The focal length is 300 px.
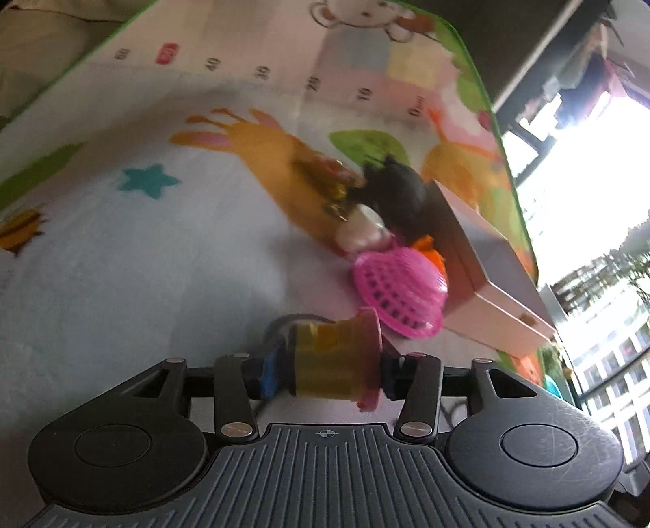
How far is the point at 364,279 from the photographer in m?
0.206

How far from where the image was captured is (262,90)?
1.561ft

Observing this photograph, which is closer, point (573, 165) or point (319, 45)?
point (319, 45)

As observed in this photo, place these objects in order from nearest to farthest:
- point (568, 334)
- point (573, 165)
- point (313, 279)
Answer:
1. point (313, 279)
2. point (568, 334)
3. point (573, 165)

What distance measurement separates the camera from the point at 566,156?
200.0cm

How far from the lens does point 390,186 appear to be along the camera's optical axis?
31.1 cm

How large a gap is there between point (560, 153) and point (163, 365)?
3.199 m

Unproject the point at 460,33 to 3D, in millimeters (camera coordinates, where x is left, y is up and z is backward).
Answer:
(-532, 927, -846)

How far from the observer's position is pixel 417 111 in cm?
50.5

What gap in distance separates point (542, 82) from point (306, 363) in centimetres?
142.3

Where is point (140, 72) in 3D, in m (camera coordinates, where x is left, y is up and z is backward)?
(0.344, 0.364, -0.398)

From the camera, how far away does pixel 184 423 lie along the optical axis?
0.194ft

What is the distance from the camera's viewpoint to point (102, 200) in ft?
0.505

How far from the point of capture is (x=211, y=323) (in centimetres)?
15.3

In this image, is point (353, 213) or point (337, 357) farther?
point (353, 213)

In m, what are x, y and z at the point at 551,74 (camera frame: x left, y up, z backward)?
(-0.953, 0.817, -0.814)

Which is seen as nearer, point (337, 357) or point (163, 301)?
point (337, 357)

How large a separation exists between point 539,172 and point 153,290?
3201 mm

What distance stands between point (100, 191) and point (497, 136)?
66.2cm

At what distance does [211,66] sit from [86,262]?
0.513 metres

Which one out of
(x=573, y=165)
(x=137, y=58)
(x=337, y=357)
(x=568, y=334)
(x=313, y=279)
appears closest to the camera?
(x=337, y=357)

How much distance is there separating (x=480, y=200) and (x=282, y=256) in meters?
0.484

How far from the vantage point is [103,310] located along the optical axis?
0.118 meters
